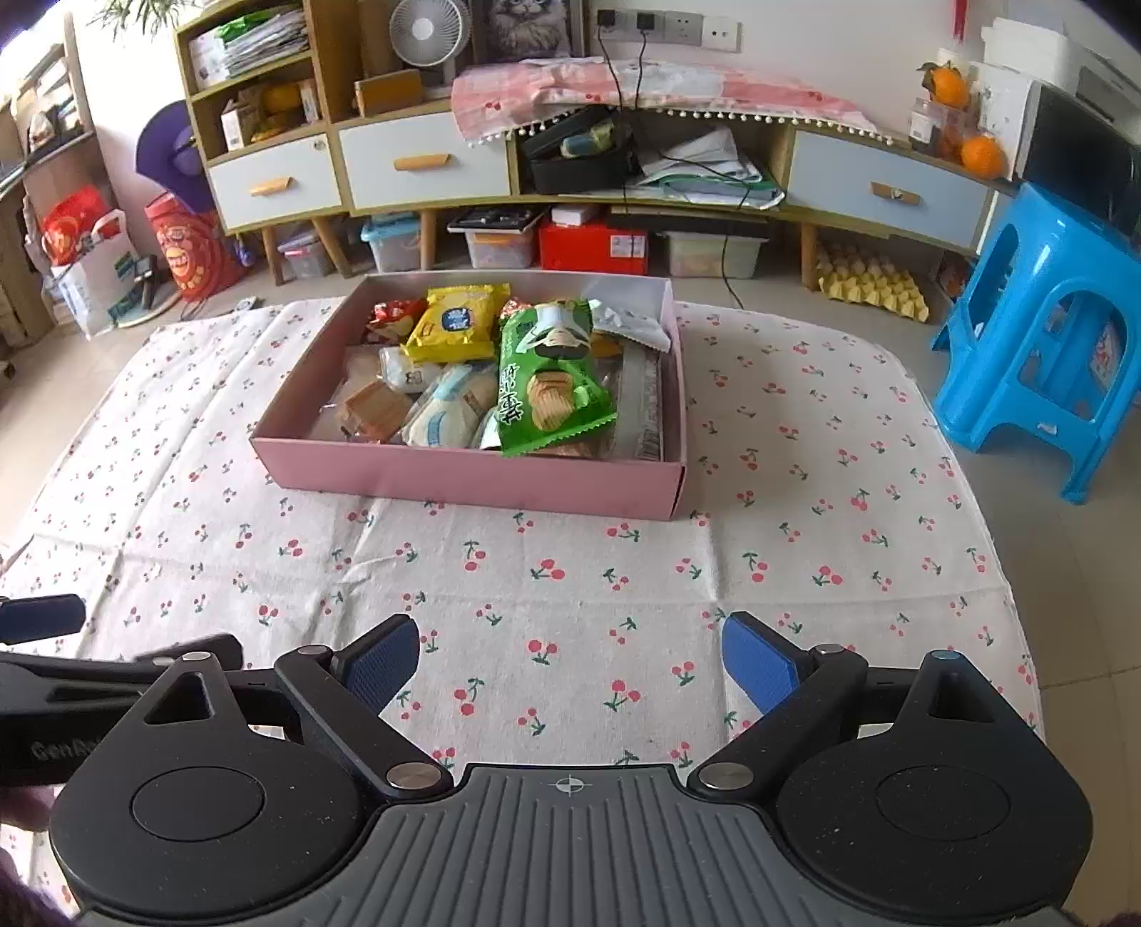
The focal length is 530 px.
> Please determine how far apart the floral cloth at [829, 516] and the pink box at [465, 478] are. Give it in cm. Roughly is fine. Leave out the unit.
21
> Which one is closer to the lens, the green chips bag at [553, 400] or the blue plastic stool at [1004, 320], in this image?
green chips bag
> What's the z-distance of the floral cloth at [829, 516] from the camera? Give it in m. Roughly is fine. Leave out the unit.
0.29
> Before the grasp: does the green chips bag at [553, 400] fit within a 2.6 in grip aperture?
Yep
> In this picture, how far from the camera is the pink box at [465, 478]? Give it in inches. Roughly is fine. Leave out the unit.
11
